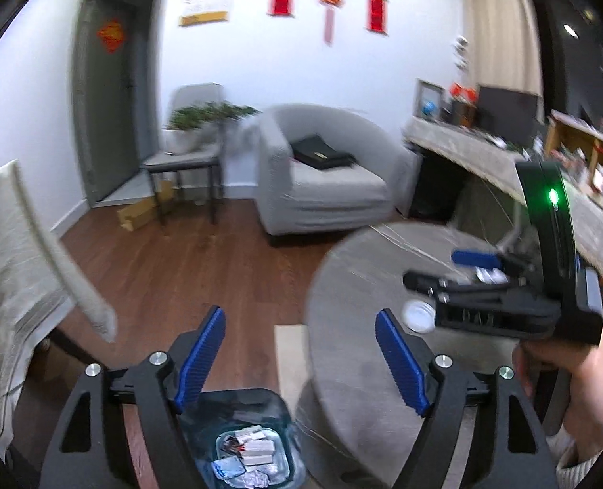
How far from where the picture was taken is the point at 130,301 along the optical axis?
839mm

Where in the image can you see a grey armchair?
(321, 178)

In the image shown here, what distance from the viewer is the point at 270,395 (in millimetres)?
393

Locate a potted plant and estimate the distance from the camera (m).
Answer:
[194,143], 1.154 m

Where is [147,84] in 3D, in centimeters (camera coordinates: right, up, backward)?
(-178.1, 187.1, -193.8)

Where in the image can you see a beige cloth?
(20, 261)

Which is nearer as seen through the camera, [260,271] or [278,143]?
[278,143]

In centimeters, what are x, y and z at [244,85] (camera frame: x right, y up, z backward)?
(-35.1, 99.7, -125.8)

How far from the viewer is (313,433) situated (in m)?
0.435

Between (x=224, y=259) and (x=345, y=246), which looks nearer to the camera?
(x=345, y=246)

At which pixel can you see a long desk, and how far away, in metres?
(499, 166), 0.792 metres

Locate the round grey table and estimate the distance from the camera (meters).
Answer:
(360, 285), 0.294 meters

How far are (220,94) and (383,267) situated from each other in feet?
4.720

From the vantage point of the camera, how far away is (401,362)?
0.291 feet

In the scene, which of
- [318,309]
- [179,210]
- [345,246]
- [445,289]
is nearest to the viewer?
[445,289]

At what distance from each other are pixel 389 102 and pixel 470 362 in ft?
5.574

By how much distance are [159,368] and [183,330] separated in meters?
0.839

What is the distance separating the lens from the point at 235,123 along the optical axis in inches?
55.25

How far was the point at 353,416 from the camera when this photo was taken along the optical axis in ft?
0.528

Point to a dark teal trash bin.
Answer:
(279, 414)

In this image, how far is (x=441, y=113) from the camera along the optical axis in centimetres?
141.9

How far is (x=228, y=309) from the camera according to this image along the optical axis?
2.888 ft

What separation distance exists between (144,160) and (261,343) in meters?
2.701
